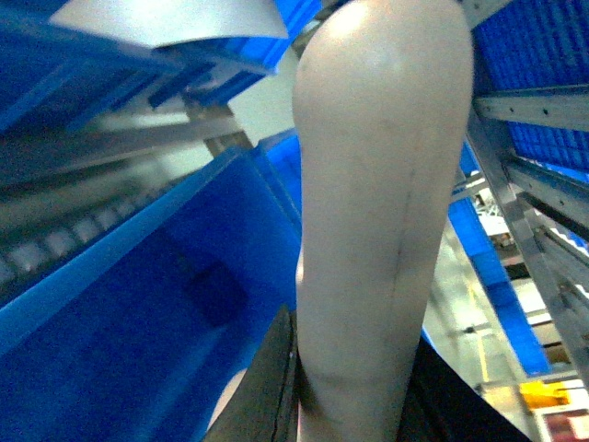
<question>Give the depth of the spot at pixel (x=301, y=335) relative to the camera. Reply in plain English.</question>
<answer>From the lens, the spot at pixel (x=301, y=335) is about 7.6 centimeters away.</answer>
<question>distance from camera to the spot at pixel (x=369, y=358)? Reply in plain English.</question>
<answer>The range from the camera to the spot at pixel (x=369, y=358) is 6.9 centimeters.</answer>
<question>How far apart are the spot at pixel (x=369, y=358) and the spot at pixel (x=310, y=313) in real space, point to point? Reply in plain English.</question>
<answer>In the real scene, the spot at pixel (x=369, y=358) and the spot at pixel (x=310, y=313) are separated by 1.4 centimeters, point to point.</answer>
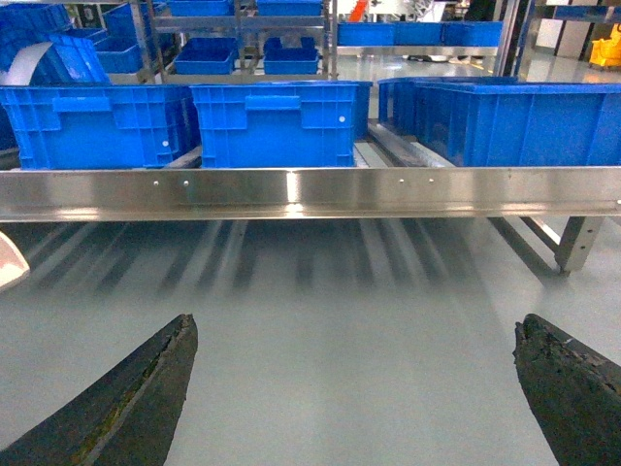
<question>Give the depth of the spot at pixel (x=465, y=304) relative to the camera. Reply in plain English.</question>
<answer>From the lens, the spot at pixel (x=465, y=304) is about 96.3 centimeters away.</answer>
<question>distance from camera to the spot at pixel (x=131, y=171)? Reply in plain English.</question>
<answer>The range from the camera to the spot at pixel (x=131, y=171) is 72.5 centimeters.</answer>
<question>How far apart are the spot at pixel (x=465, y=304) and the spot at pixel (x=77, y=154) in real space, point to point? Reply in plain English.</question>
<answer>In the real scene, the spot at pixel (x=465, y=304) and the spot at pixel (x=77, y=154) are separated by 94.1 centimeters, point to point.</answer>
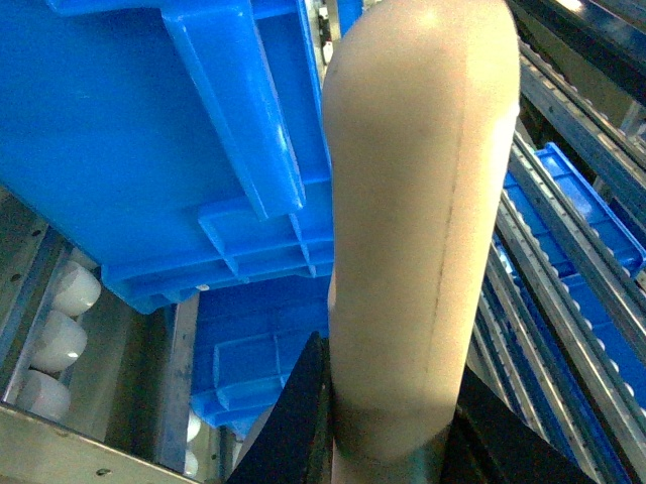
<question>Give the depth of the spot at pixel (x=383, y=250) relative to the camera. Reply in plain English.</question>
<answer>From the lens, the spot at pixel (x=383, y=250) is about 6.0 centimeters away.</answer>
<question>distance from camera to the spot at pixel (x=103, y=259)? Reply in plain English.</question>
<answer>The range from the camera to the spot at pixel (x=103, y=259) is 24.5 centimeters.</answer>
<question>How far apart are the spot at pixel (x=37, y=199) and the spot at pixel (x=225, y=345) in real space, point to point? Reply in plain English.</question>
<answer>In the real scene, the spot at pixel (x=37, y=199) and the spot at pixel (x=225, y=345) are separated by 19.5 centimeters, point to point.</answer>
